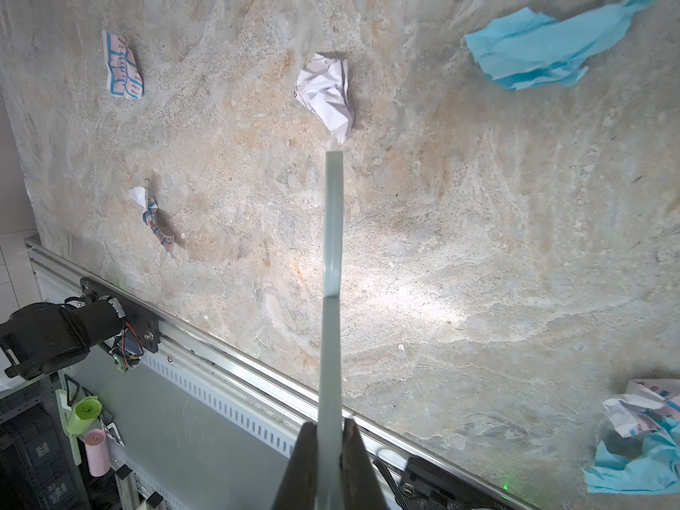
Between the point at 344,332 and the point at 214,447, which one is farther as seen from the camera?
the point at 214,447

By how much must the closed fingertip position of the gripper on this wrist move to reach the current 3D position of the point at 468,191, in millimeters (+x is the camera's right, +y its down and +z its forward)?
(105, -101, 140)

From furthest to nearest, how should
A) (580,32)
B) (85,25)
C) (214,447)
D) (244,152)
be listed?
(214,447)
(85,25)
(244,152)
(580,32)

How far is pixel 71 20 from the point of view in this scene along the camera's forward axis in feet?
1.17

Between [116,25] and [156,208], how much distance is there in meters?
0.19

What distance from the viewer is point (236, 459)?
0.44 metres

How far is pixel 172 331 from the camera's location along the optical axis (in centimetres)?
43.4

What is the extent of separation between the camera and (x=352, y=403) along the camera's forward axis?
12.81 inches

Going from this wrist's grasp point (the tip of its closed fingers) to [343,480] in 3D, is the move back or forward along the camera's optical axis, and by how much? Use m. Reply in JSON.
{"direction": "back", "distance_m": 0.021}

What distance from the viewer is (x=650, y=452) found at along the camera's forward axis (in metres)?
0.20

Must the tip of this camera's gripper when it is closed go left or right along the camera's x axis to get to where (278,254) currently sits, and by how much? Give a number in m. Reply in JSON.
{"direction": "left", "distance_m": 0.063}

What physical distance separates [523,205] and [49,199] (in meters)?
0.71

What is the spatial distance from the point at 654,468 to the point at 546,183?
197 mm

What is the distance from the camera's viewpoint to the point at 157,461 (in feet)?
1.88

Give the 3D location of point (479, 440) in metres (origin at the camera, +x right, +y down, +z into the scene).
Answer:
(0.134, 0.168, 0.274)

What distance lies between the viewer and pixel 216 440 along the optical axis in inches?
17.80

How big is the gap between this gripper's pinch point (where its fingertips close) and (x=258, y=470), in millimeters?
443

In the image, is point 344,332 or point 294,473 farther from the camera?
point 344,332

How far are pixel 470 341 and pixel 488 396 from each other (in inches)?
2.06

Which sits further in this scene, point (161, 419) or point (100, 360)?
point (100, 360)

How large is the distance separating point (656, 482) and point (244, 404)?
415 mm

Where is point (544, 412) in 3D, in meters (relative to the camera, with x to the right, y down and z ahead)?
(0.172, 0.126, 0.246)

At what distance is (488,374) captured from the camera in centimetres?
25.6

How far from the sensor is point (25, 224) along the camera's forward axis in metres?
0.57

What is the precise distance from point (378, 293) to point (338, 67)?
18.2 cm

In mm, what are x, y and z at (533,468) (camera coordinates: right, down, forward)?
(176, 182, 260)

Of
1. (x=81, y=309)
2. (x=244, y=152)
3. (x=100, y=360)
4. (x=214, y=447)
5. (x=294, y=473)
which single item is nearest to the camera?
(x=294, y=473)
